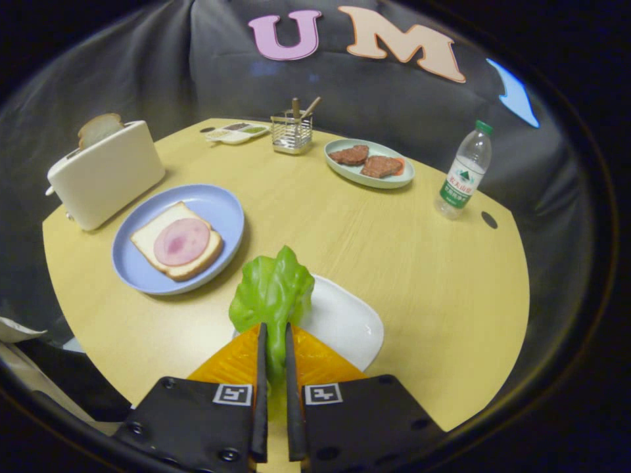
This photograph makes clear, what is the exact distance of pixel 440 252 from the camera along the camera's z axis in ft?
1.034

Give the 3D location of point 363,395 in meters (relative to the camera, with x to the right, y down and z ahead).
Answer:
(0.022, 0.069, 0.059)

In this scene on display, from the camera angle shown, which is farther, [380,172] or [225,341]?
[380,172]

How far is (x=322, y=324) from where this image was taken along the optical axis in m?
0.216

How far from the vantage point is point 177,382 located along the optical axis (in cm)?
5.4

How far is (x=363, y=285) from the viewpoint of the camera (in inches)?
10.54

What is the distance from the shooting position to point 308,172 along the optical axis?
1.414 ft

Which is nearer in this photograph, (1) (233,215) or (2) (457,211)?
(1) (233,215)

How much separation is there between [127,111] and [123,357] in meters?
0.966

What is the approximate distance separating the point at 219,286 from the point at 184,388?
203mm

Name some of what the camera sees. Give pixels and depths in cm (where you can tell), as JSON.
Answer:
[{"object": "water bottle", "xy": [461, 174]}, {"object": "toaster", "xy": [106, 174], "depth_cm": 22.7}, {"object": "blue plate", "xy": [142, 269], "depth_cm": 22.2}, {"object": "worktop", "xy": [379, 243], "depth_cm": 31.7}, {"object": "leafy greens", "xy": [271, 293], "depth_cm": 14.1}, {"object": "wire holder", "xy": [292, 131]}]

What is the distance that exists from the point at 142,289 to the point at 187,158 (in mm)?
423

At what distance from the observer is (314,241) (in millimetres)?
309

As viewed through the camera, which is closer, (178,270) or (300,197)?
(178,270)

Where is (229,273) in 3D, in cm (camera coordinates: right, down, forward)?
(-11.0, 5.5, 25.6)

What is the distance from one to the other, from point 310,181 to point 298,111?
6.77 inches

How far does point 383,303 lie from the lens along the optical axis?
0.253m

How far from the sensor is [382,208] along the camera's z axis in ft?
1.222
